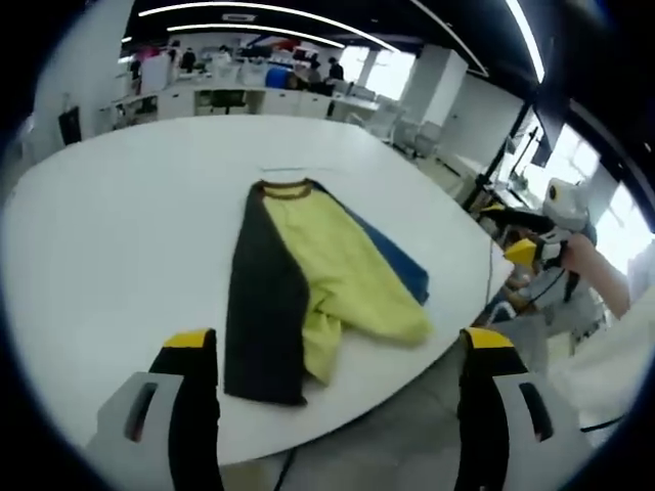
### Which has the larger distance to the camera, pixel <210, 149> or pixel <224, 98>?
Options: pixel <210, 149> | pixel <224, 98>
pixel <224, 98>

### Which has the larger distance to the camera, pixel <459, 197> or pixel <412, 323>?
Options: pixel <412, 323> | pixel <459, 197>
pixel <459, 197>

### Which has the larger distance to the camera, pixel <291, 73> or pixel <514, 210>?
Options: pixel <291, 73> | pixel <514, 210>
pixel <291, 73>

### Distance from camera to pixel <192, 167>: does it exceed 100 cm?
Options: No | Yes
No

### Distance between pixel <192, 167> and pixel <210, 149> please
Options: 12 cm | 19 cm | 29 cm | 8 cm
12 cm

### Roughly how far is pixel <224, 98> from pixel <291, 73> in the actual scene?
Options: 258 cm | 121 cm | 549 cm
121 cm

